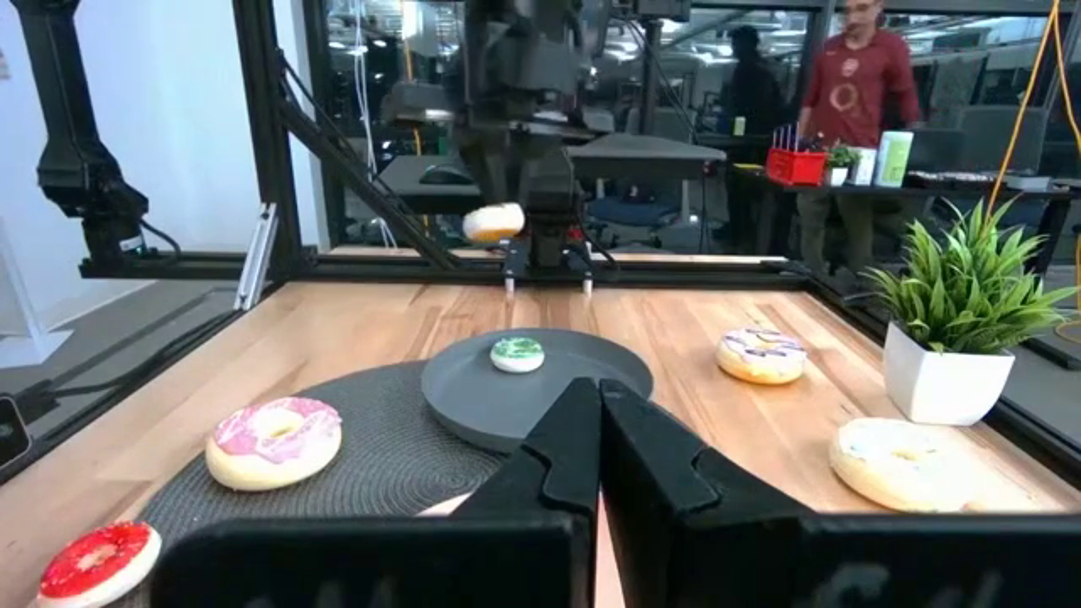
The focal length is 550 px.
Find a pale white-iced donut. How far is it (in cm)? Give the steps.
Location: (760, 355)
Edges: (718, 349), (803, 363)
Size in pixels = √((803 - 718)² + (363 - 349)²) = 86 px
Actual size ≈ 7.6 cm
Distance from the camera = focal length · actual size / size in pixels = 550 · 7.6 / 86 = 48.6 cm
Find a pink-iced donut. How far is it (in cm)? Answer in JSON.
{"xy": [276, 441], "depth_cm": 35.8}
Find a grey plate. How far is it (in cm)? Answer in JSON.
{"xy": [490, 404], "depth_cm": 45.0}
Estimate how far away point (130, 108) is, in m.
2.54
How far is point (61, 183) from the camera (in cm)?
68.3
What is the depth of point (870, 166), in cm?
226.0
